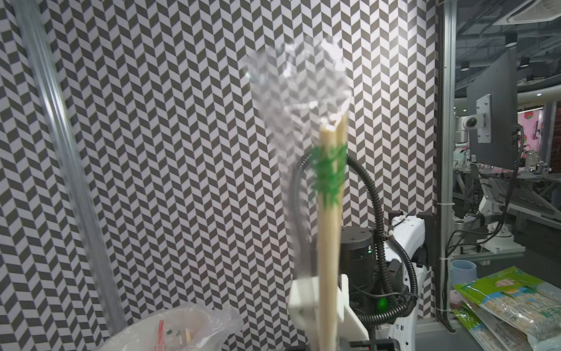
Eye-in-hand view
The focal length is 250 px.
please estimate depth for the spot at (237, 44) 66.6 centimeters.
What is the distance between the camera and the spot at (472, 151)? 71.6 centimeters.
how far the spot at (330, 15) from the spot at (472, 151) 56.2 centimeters.
What's the distance to the spot at (158, 145) from the camera position? 69.7 centimeters.
please estimate depth for the spot at (411, 50) 64.1 centimeters.
How far is the spot at (381, 196) from the spot at (237, 44)? 52.4 centimeters.
